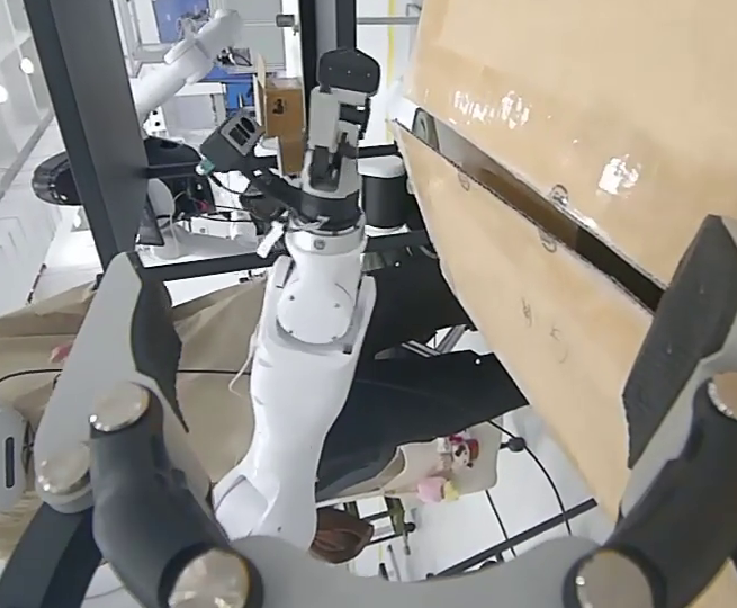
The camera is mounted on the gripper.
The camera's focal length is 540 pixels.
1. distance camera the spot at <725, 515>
About 0.07 m.
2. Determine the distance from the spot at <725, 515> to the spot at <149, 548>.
About 0.07 m.
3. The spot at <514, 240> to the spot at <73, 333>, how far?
About 1.00 m.
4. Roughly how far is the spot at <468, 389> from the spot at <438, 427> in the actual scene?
About 0.07 m.
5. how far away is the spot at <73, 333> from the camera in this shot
About 1.02 m.
